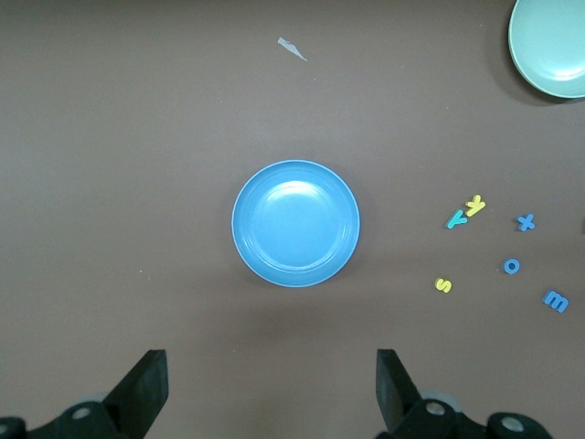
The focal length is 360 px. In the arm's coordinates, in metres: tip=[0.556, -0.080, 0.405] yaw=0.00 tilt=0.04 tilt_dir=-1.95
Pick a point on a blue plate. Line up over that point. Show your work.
Blue plate: at (295, 217)
Where the gripper would land: (292, 231)
Gap right in the image ~ 0.006 m
Gap up in the image ~ 0.023 m
Image right, in the arm's axes = (cos(yaw), sin(yaw)) = (cos(0.00), sin(0.00)) = (1.000, 0.000)
Image up, in the arm's axes = (-sin(yaw), cos(yaw)) = (0.000, 1.000)
Move = gap right * image right + gap up * image up = 0.006 * (1.000, 0.000) + 0.023 * (0.000, 1.000) = (0.006, 0.023) m
Goal = tip + move = (0.556, -0.080) + (0.006, 0.023) = (0.562, -0.057) m
Distance to move = sqrt(0.006**2 + 0.023**2) = 0.024 m
Lined up before the move (within 0.02 m)? 0.024 >= 0.02, so no
